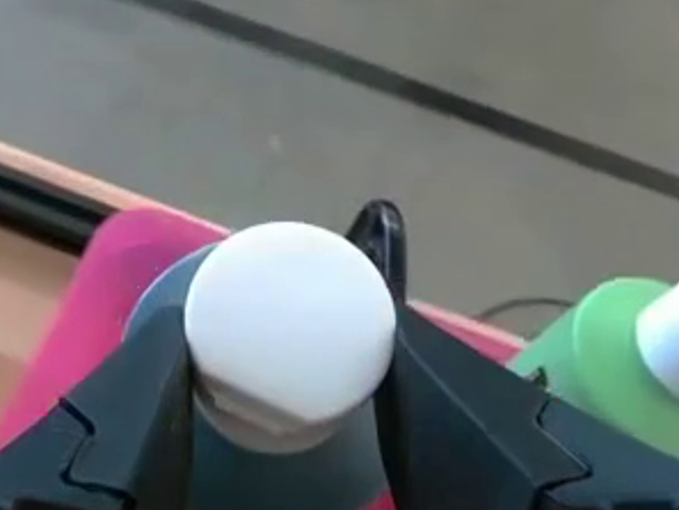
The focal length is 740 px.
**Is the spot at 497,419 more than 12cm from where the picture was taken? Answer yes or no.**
no

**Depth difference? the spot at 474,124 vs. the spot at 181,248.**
140cm

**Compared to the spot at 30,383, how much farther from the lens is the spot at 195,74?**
130cm

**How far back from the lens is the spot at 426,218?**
149cm

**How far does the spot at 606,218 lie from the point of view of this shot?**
162cm

